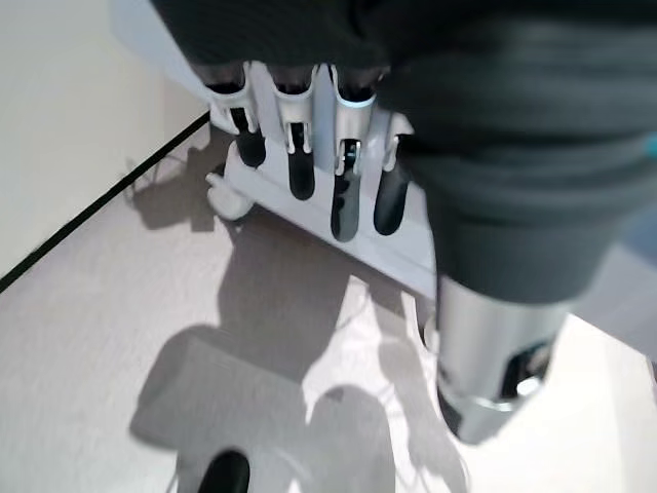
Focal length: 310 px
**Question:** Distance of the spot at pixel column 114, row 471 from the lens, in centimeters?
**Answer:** It's about 44.9 cm away.

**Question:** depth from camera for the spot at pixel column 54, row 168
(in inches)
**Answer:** I'd estimate 19.3 in.

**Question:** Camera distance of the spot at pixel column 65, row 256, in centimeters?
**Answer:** About 54.9 cm from the camera.

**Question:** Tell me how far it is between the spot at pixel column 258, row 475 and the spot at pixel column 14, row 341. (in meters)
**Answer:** approx 0.417 m

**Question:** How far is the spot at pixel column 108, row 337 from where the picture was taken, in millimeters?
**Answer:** Around 516 mm.

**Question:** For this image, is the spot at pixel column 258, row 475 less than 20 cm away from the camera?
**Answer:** No.

